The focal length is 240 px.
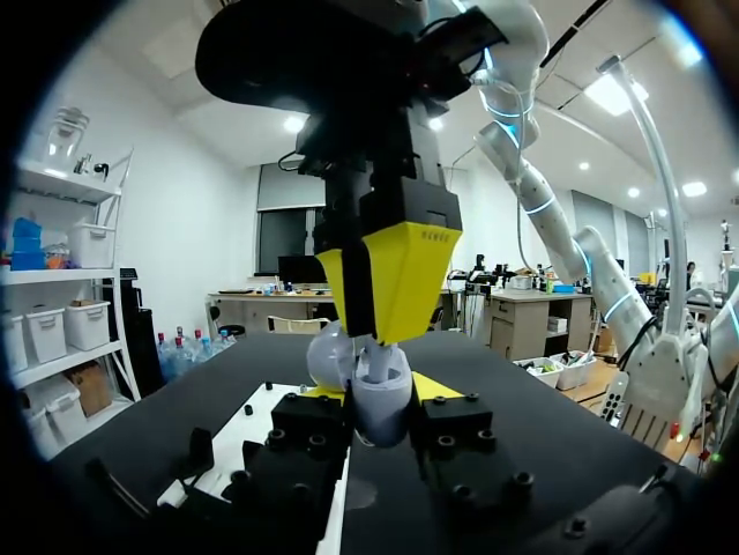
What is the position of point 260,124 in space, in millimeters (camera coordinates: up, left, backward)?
(1587, 1207, -1844)

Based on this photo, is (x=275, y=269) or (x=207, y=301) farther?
(x=275, y=269)

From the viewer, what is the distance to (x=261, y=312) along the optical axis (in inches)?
112.66

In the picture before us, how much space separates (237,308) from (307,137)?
10.899ft

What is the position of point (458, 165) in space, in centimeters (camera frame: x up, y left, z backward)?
(161.7, -109.0, -298.5)

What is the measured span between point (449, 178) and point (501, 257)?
4.128 feet

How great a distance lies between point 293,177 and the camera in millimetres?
2948

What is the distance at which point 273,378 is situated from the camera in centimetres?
38.7

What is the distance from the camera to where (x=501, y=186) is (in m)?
2.83

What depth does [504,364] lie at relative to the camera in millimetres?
438

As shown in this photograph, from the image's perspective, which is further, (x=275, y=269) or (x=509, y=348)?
(x=275, y=269)

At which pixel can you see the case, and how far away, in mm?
[380,399], 81 mm

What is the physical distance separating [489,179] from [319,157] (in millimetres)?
3371

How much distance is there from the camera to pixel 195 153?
1.74 metres

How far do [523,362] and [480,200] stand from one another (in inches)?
84.58

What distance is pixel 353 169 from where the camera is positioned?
0.10 meters

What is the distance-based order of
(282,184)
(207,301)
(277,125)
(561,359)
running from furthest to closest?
(282,184), (207,301), (277,125), (561,359)

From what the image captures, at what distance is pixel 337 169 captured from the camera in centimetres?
10.2
